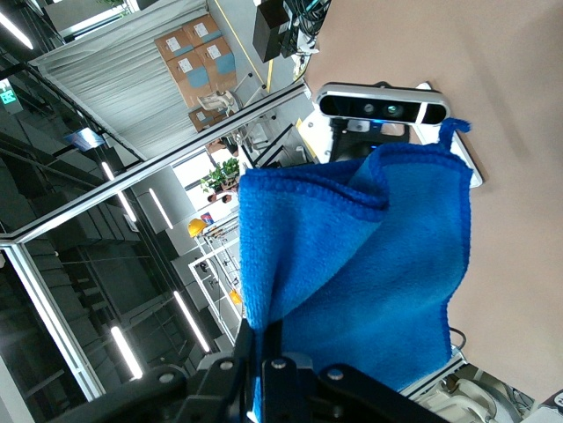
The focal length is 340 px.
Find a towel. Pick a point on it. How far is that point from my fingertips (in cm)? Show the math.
Where the fingertips would meet: at (261, 337), depth ≈ 16.4 cm
Towel: at (354, 246), depth ≈ 14.7 cm
Ahead = object depth - fingertip depth = 14.7 - 16.4 = -1.7 cm
Right of the fingertips ≈ 4.1 cm
Down from the fingertips ≈ -4.5 cm
Straight-line distance = √(ahead² + right² + down²) = √((-1.7)² + 4.1² + (-4.5)²) = 6.3 cm
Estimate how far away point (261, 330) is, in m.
0.145
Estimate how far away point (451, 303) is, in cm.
108.2
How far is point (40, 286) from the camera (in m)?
1.237
